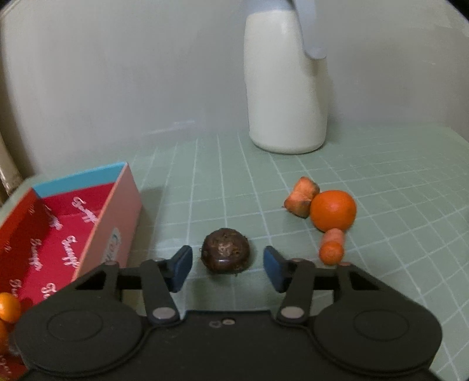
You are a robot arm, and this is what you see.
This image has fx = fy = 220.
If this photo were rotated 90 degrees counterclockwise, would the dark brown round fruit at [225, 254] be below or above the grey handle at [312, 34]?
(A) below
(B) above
(A) below
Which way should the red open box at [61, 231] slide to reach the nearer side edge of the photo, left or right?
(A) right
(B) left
(B) left
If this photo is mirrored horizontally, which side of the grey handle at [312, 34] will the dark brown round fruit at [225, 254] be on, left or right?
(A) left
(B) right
(B) right
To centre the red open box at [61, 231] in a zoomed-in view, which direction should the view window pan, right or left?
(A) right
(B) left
(B) left
